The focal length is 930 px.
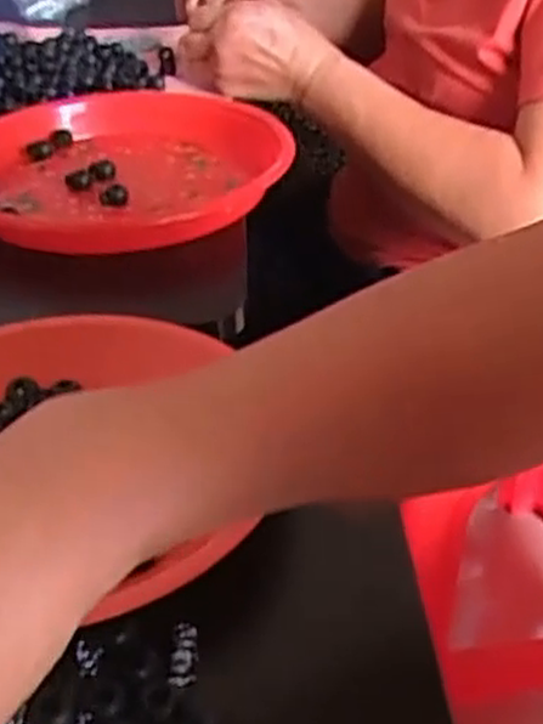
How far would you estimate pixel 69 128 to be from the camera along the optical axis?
0.752 m

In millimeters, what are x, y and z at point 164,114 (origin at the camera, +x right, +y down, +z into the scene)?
(-86, -196, 758)

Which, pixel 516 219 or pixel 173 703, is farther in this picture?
pixel 516 219

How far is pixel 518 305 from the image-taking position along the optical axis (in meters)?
0.289

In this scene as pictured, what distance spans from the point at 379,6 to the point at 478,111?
0.906 feet

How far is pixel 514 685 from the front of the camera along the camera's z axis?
1055 millimetres

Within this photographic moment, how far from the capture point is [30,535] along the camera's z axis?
218 mm

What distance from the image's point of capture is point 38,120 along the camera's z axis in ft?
2.449

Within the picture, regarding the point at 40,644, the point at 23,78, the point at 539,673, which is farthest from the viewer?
the point at 539,673

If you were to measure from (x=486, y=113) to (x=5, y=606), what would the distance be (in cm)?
64.6

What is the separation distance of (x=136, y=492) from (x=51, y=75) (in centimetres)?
69.0

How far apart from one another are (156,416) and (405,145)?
0.556 meters

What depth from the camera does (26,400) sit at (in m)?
0.435

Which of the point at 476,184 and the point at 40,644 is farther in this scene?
the point at 476,184

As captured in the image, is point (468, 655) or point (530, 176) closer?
point (530, 176)

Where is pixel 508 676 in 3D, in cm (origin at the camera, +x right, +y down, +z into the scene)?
(27.2, 36.1, 105.3)

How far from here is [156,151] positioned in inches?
28.72

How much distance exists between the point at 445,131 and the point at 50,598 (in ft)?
1.966

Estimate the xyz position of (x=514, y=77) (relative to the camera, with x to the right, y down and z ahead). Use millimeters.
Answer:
(186, -217, 738)

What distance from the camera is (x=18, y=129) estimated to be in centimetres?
74.2

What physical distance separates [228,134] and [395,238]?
19.5cm

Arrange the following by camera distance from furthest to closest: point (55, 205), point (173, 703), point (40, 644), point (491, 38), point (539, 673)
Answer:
point (539, 673), point (491, 38), point (55, 205), point (173, 703), point (40, 644)

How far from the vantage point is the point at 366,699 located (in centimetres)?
34.1
